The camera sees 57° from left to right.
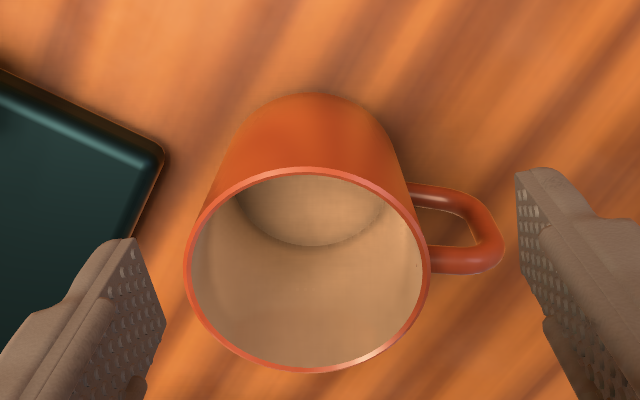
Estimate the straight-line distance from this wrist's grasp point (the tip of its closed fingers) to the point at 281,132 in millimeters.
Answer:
88

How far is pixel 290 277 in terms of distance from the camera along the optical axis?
287 millimetres

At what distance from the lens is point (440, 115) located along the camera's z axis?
287 millimetres

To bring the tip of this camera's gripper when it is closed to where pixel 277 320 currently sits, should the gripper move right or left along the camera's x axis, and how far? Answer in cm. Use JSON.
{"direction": "left", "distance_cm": 2.1}

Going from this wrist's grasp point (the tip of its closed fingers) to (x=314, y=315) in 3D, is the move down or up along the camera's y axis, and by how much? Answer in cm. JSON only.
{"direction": "down", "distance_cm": 3.8}

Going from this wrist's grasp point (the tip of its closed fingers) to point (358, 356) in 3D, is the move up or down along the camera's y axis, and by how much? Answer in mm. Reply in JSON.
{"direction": "down", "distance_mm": 48}

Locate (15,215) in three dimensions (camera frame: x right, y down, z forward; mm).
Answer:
(-146, 7, 285)

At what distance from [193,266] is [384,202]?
0.385 ft

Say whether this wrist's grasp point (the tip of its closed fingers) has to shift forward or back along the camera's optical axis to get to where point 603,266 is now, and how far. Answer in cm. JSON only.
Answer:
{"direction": "back", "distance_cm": 5.1}

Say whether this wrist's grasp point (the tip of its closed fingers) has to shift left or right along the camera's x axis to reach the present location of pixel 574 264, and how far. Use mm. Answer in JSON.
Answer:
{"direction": "right", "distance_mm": 43}

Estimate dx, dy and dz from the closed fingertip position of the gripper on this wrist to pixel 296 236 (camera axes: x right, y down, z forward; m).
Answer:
(-0.015, 0.006, 0.158)

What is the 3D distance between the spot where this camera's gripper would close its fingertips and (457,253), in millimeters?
90

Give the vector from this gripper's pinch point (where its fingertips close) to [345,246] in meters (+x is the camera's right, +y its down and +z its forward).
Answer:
(0.011, 0.010, 0.153)

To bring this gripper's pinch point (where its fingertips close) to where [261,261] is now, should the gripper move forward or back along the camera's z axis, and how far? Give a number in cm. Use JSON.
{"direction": "forward", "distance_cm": 13.4}

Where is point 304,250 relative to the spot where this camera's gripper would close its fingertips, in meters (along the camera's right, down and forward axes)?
(-0.010, 0.013, 0.157)

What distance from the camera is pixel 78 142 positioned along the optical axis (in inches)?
10.53

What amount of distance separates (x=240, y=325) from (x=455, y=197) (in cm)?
11.2

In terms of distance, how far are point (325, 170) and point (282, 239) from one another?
122 mm

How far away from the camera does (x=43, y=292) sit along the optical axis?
1.001ft

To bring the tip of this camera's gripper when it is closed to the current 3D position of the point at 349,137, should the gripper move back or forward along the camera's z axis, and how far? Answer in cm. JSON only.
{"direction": "forward", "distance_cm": 7.7}
